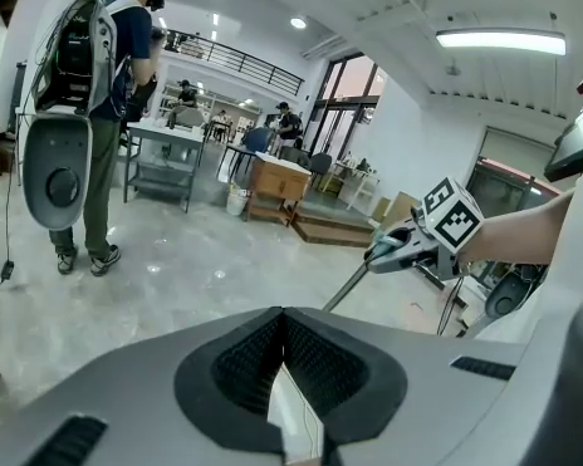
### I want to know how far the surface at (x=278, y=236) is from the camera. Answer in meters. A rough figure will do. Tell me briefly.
The surface at (x=278, y=236) sits 2.12 meters from the camera.

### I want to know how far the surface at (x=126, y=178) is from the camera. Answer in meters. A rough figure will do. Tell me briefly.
The surface at (x=126, y=178) sits 1.39 meters from the camera.

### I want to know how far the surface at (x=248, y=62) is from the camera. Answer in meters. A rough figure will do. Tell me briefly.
The surface at (x=248, y=62) sits 4.05 meters from the camera.

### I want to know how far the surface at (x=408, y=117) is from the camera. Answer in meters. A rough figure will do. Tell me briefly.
The surface at (x=408, y=117) sits 2.99 meters from the camera.

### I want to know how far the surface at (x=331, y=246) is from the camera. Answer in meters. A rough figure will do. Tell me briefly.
The surface at (x=331, y=246) sits 2.41 meters from the camera.

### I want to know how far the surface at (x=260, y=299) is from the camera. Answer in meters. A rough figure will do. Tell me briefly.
The surface at (x=260, y=299) sits 1.23 meters from the camera.

